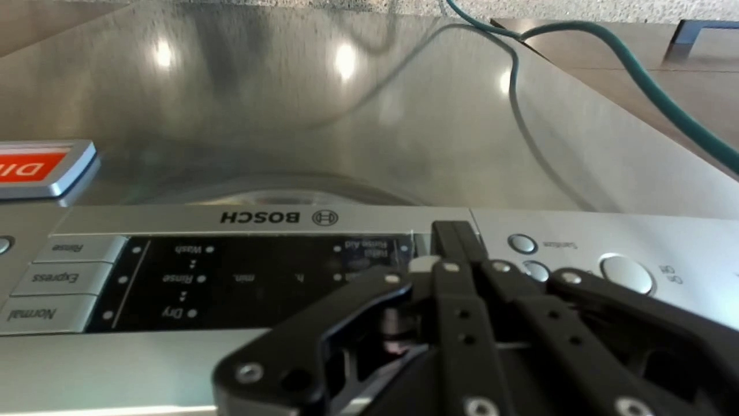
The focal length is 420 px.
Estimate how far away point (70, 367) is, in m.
0.135
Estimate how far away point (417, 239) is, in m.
0.186
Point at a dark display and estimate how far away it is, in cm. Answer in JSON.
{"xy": [254, 288], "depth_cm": 16.1}
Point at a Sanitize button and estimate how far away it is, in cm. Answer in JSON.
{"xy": [522, 243], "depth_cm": 18.9}
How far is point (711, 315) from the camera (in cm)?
16.7
